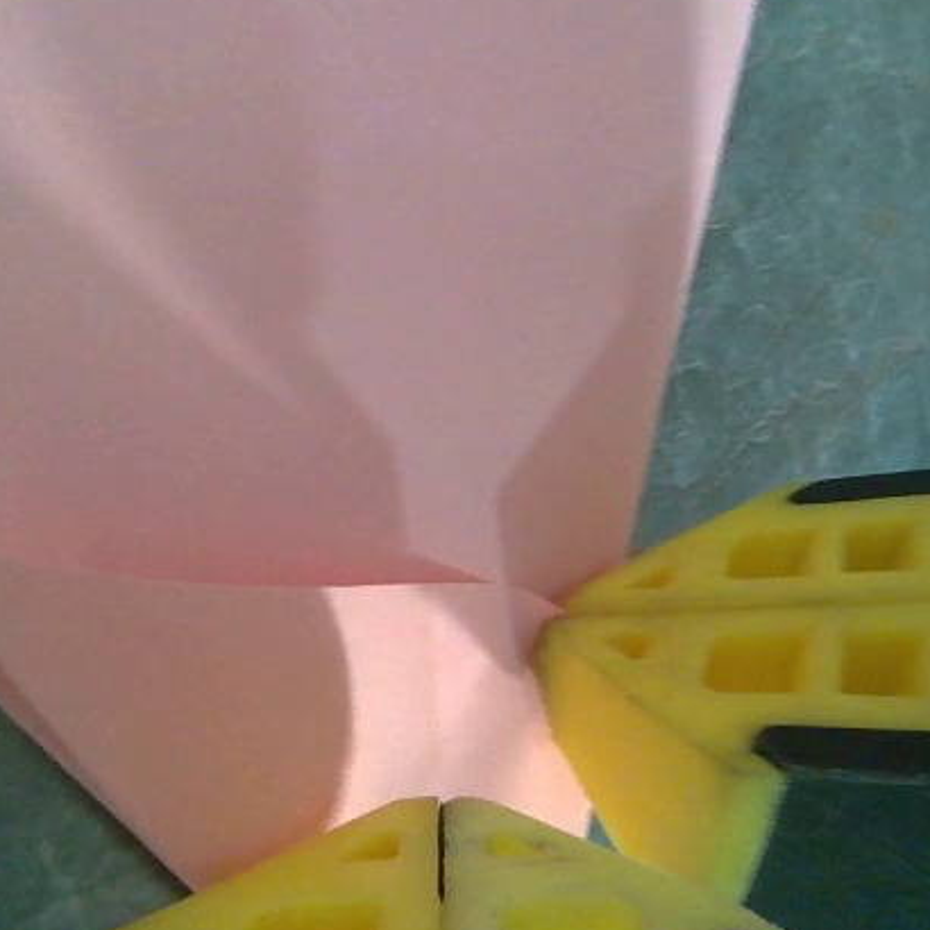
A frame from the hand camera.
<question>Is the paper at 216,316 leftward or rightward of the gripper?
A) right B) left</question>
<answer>B</answer>
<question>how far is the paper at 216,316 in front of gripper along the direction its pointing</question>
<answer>0.012m.</answer>
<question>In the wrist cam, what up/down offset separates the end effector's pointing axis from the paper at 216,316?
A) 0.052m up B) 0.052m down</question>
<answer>A</answer>
